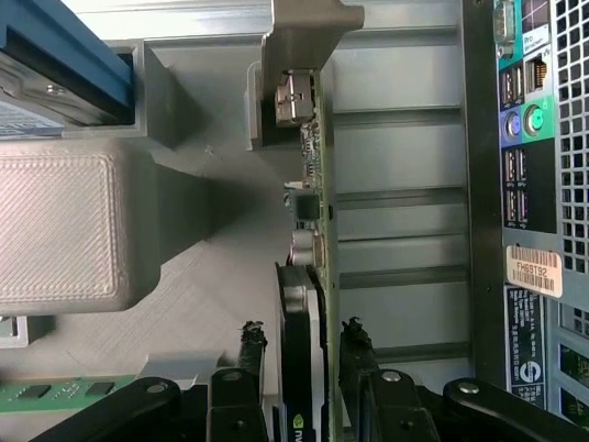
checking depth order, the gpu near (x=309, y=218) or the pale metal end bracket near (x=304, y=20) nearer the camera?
pale metal end bracket
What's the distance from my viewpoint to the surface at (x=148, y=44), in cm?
20.7
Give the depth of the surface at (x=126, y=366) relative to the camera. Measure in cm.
20.9
